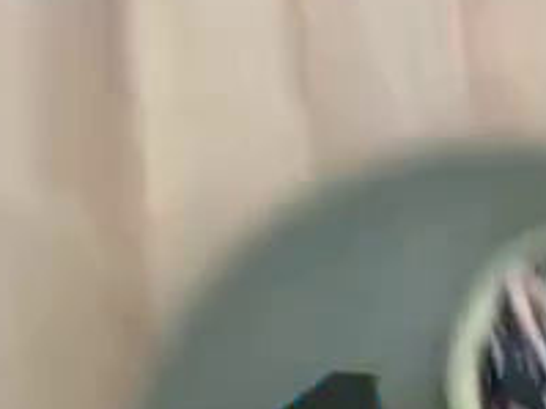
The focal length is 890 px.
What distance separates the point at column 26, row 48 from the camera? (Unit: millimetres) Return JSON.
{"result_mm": 265}
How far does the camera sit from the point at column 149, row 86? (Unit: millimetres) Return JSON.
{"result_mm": 262}
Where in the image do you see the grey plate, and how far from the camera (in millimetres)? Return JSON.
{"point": [311, 292], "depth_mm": 250}
